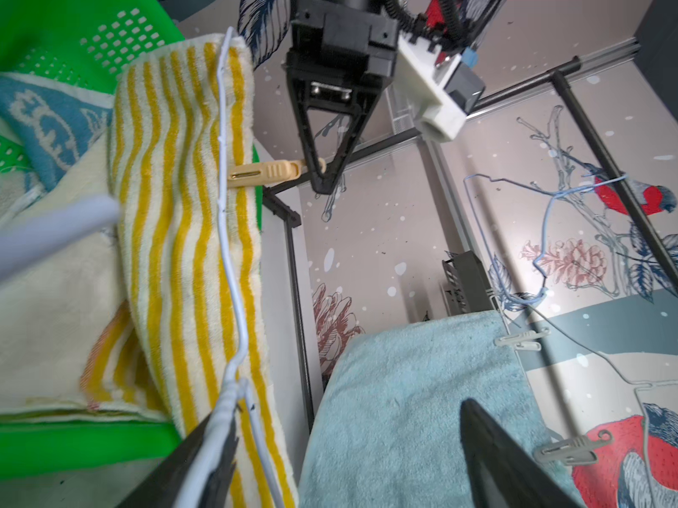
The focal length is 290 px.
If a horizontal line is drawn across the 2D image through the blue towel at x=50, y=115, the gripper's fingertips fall below it.
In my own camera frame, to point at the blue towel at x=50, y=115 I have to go up.
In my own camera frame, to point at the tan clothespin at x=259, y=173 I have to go up.
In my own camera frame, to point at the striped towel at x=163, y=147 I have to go up.
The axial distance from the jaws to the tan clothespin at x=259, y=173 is 15 centimetres.
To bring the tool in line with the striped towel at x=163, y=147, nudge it left.
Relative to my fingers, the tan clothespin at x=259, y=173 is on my left.
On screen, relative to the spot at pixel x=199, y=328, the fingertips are lower.
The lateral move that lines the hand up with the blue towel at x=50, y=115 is 24 centimetres to the left.
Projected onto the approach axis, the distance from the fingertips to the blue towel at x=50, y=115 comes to 18 centimetres.
